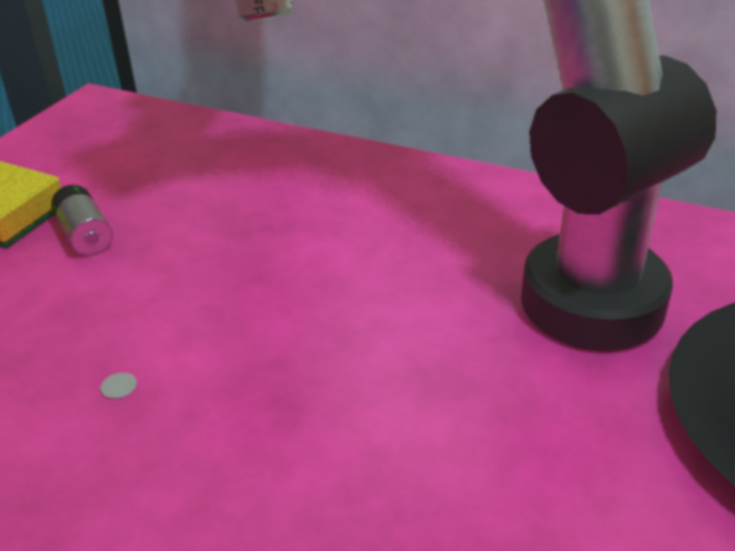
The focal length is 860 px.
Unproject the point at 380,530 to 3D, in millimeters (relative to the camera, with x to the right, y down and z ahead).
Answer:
(7, 139, 469)

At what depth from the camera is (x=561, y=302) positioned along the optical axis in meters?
0.568

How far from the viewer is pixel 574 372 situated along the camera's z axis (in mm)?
563

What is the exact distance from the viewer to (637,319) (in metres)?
0.561

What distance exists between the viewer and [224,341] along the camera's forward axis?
0.595 metres

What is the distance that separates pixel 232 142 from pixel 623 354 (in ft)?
1.410

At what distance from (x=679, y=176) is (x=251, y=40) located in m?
0.462

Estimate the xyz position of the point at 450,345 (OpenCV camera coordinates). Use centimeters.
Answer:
(5.6, 4.8, 58.7)

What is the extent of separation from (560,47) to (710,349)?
21.8 centimetres

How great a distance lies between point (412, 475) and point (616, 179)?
207mm

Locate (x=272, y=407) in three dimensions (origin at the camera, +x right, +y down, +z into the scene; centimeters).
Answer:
(-6.0, 8.4, 54.4)

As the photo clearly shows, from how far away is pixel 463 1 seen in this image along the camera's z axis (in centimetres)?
79.7

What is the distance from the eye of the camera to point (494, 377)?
0.561 meters

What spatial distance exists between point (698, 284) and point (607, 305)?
11.3cm

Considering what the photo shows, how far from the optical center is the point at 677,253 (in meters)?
0.664

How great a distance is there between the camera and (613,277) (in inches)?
22.18

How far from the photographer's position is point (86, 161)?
80.0 centimetres
